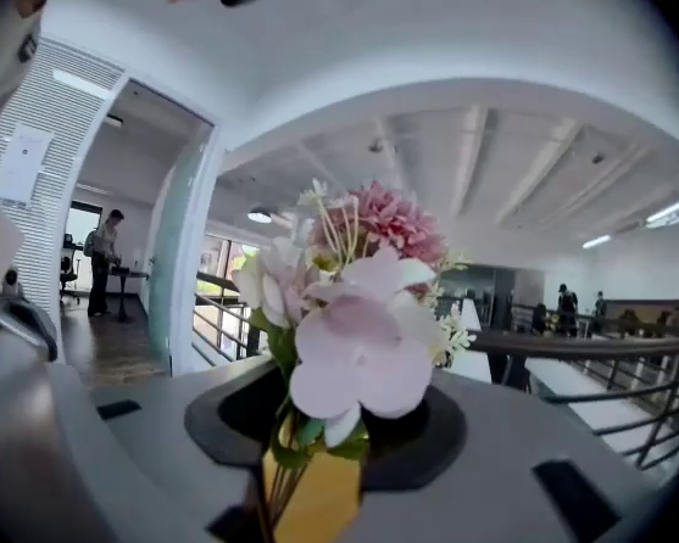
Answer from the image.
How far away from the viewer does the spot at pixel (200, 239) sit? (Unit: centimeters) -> The depth is 121.5 cm.
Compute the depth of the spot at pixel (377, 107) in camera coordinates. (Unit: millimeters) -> It's 807 mm away.
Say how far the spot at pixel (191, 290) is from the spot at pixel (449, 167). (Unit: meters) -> approx 3.843 m
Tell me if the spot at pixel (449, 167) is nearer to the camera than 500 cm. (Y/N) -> Y
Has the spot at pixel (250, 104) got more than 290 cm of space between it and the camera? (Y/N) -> N
